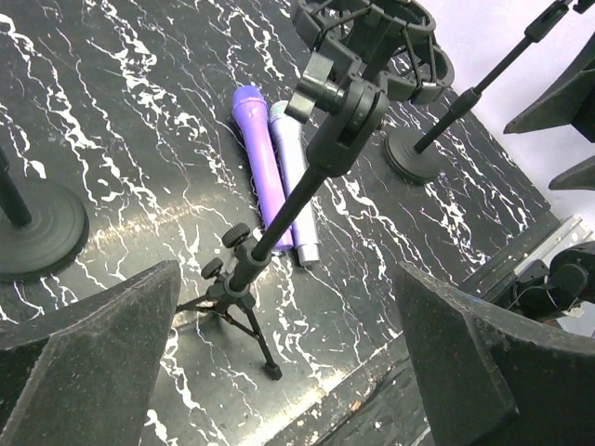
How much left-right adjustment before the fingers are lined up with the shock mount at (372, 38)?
41 millimetres to the right
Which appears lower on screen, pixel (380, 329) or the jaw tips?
pixel (380, 329)
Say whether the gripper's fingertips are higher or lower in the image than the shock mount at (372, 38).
lower
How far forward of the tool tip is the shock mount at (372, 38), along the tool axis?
102 millimetres
